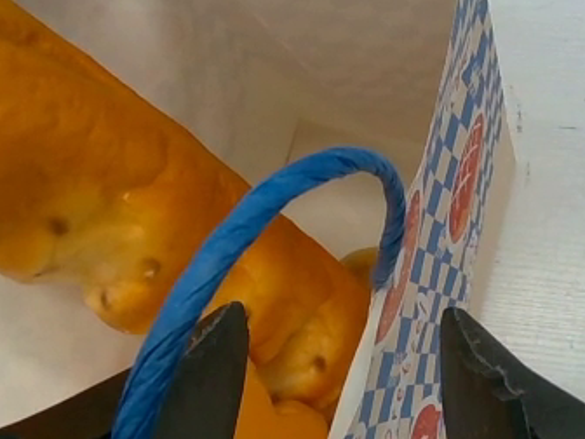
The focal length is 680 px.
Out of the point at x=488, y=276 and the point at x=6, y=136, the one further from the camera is the point at x=488, y=276.
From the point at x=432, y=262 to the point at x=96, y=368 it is 13.2 cm.
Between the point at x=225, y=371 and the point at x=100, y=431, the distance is 4.9 cm.
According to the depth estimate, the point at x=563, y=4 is 44.8 cm from the camera.
